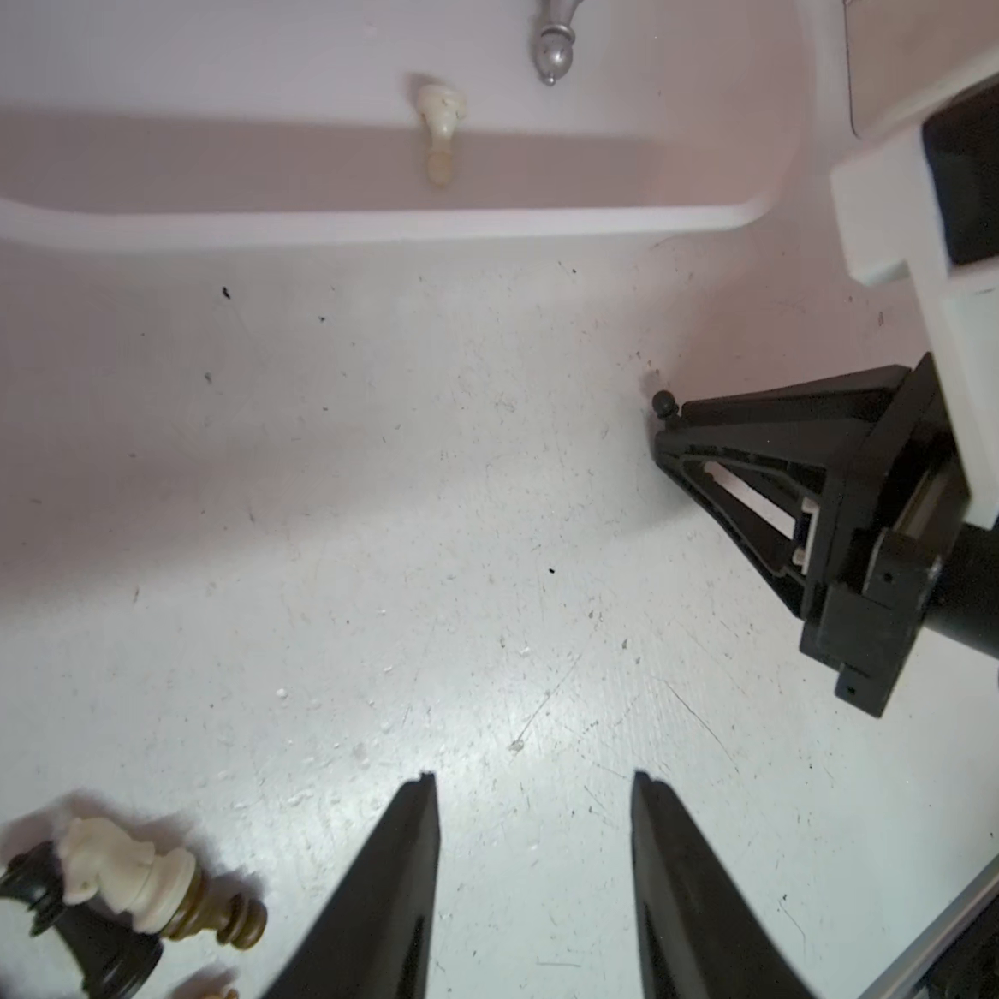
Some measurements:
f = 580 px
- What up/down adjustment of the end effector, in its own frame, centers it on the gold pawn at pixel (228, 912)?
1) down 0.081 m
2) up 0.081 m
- 1
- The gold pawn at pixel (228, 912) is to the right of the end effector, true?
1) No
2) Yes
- 1
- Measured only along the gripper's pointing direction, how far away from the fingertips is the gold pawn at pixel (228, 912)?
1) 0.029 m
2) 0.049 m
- 1
